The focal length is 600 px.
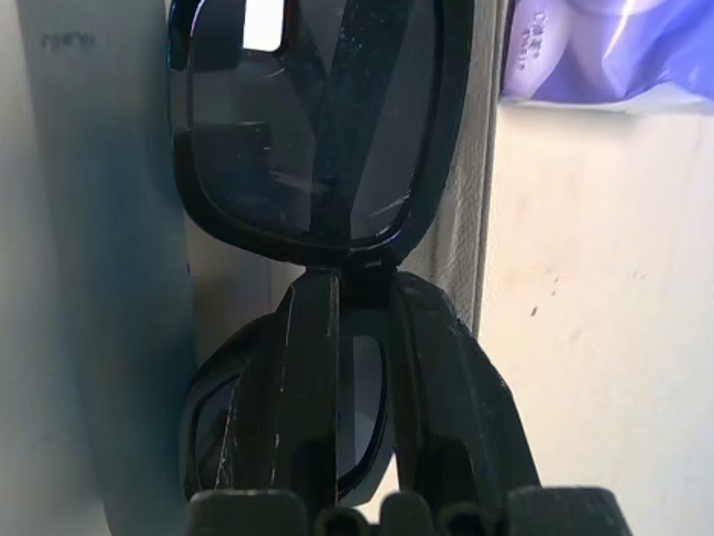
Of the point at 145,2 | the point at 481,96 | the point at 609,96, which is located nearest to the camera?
the point at 145,2

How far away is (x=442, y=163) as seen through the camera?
112mm

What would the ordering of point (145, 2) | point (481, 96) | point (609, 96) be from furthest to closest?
1. point (609, 96)
2. point (481, 96)
3. point (145, 2)

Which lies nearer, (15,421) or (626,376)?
(15,421)

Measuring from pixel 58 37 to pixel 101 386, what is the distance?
0.226 ft

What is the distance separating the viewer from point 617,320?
1.116 ft

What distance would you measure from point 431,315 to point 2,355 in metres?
0.090

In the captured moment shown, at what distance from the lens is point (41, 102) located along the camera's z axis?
10.0cm

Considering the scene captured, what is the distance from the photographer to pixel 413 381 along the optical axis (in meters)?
0.090

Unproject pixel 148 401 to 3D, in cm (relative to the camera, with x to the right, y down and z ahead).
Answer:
(-4.4, 2.8, 12.4)

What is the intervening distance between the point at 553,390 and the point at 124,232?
0.837 feet

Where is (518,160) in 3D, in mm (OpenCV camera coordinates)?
(61, -41, 230)

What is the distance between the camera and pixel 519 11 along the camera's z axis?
19.3 cm

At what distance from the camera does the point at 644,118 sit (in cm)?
29.1

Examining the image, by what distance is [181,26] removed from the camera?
0.094m

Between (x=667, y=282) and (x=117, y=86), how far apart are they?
360 mm

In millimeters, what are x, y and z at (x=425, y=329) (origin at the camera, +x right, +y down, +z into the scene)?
(11, 10, 100)

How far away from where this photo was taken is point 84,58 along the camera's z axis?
3.70 inches

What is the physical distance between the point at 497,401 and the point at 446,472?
1.4 cm

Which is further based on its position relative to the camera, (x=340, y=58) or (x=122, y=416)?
(x=122, y=416)

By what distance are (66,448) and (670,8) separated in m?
0.199

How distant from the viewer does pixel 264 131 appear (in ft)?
0.340

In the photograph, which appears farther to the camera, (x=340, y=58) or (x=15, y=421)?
(x=15, y=421)
